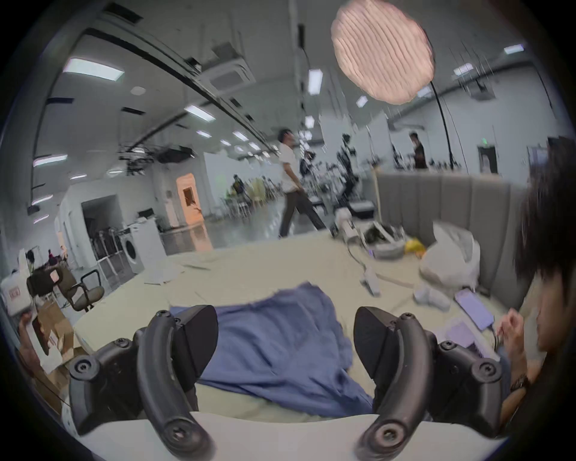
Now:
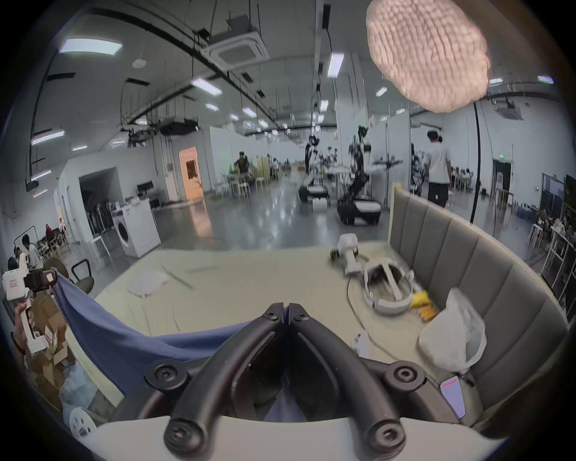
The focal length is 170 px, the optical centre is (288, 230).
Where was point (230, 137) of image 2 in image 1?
[224, 162]
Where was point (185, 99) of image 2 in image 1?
[178, 128]
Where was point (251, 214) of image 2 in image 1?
[251, 232]
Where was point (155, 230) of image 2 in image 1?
[162, 247]
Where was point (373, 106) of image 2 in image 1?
[355, 117]
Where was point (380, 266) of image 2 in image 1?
[373, 226]
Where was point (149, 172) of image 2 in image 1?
[148, 199]
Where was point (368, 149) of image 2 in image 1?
[354, 153]
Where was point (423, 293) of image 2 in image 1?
[415, 240]
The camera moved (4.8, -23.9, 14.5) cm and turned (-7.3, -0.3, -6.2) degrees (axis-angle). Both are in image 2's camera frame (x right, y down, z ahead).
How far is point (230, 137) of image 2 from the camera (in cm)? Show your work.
Match in image 1: (224, 162)
Lens distortion: too large to triangulate
Estimated depth ~ 643.4 cm
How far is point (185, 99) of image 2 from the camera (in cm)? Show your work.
Match in image 1: (178, 128)
Lens distortion: too large to triangulate
Estimated depth ~ 489.3 cm
